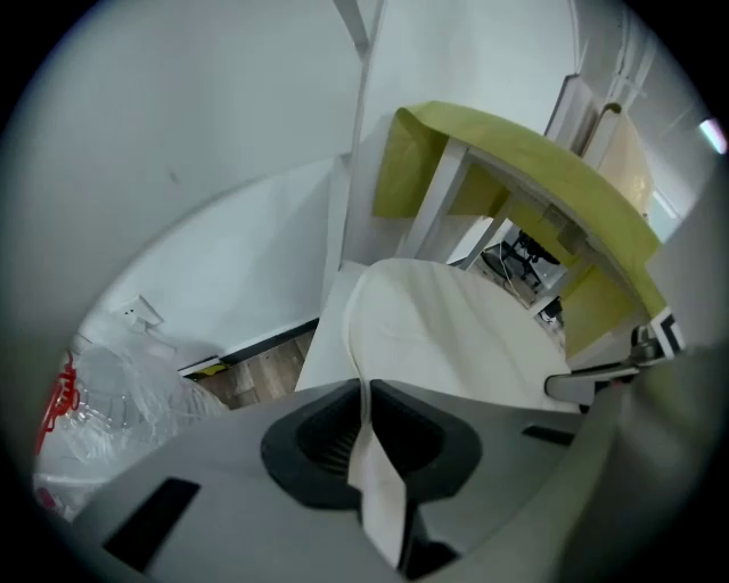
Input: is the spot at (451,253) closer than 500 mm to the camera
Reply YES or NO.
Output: NO.
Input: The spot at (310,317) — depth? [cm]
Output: Roughly 62.9 cm.
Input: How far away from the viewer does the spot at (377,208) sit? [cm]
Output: Roughly 40.4 cm.
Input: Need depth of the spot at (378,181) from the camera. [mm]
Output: Roughly 357 mm.
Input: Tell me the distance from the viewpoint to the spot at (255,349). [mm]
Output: Roughly 542 mm.
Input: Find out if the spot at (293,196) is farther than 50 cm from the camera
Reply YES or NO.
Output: NO.
